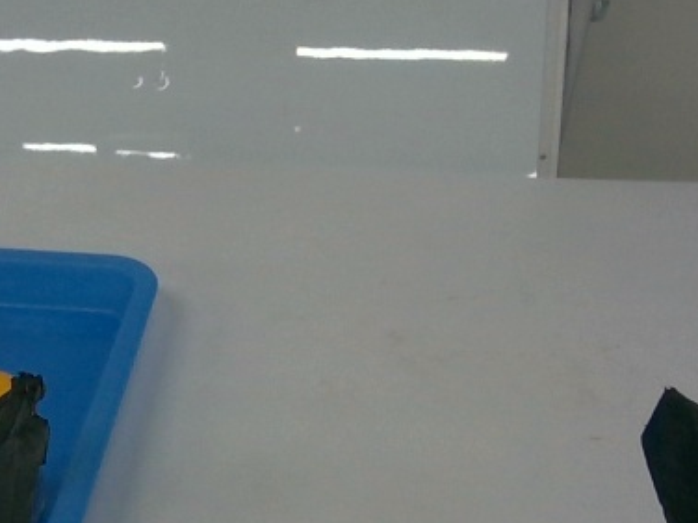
### is point (x=223, y=208) further away than 20 in from cam
Options: No | Yes
Yes

### Is point (x=236, y=84) at a shallower depth than point (x=381, y=379)?
Options: Yes | No
No

### please estimate depth for point (x=561, y=371)
Options: 18 in | 39 in
18 in

### how far point (x=680, y=440) from point (x=88, y=221)
Options: 21 in | 11 in
21 in

### Point (x=680, y=440) closer than 10 in to the lens?
Options: No | Yes
Yes

### What's the distance to point (x=526, y=19) from the camera position?
Options: 27 in | 19 in
27 in

### Point (x=526, y=19) to point (x=223, y=208), how far?
Options: 25 in | 7 in | 47 in | 13 in
13 in

### What's the distance from my viewpoint to point (x=88, y=221)?
Options: 37 in | 22 in
22 in

